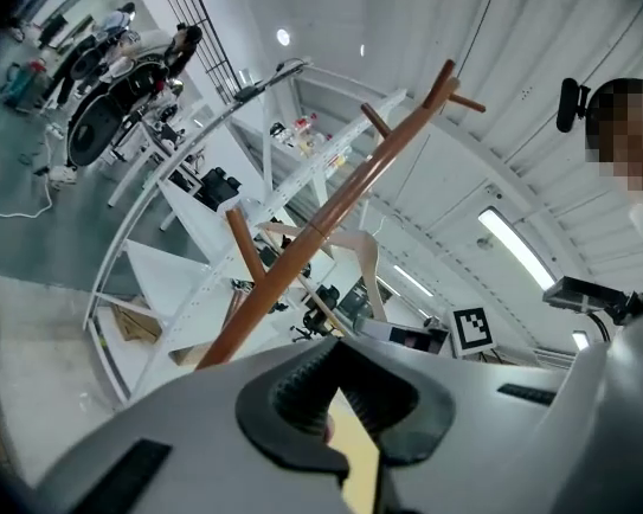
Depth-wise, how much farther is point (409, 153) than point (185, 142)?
approximately 3.7 feet
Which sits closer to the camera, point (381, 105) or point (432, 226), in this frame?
point (381, 105)
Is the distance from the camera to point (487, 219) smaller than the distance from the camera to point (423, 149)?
yes
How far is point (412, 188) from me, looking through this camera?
approximately 7.1 feet
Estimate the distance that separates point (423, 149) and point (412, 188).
approximately 2.2 feet
